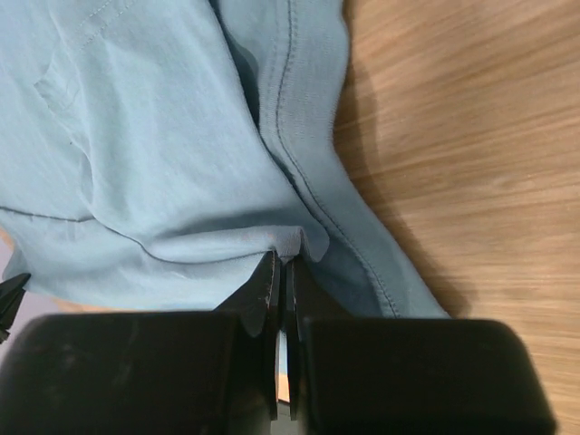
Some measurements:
Distance between the point at [253, 411] and the point at [293, 99] please
In meters, please.
Answer:
0.107m
Estimate the camera's range to the point at [565, 404]. In meters, please.
Answer:
0.146m
Which of the point at [111, 155] or the point at [253, 411] is the shorter distance from the camera?
Answer:
the point at [253, 411]
Give me the depth of the point at [262, 283]. In meters, please.
Answer:
0.103m
Is the point at [198, 117] more remote from the camera than the point at [293, 99]? True or false?
Answer:
true
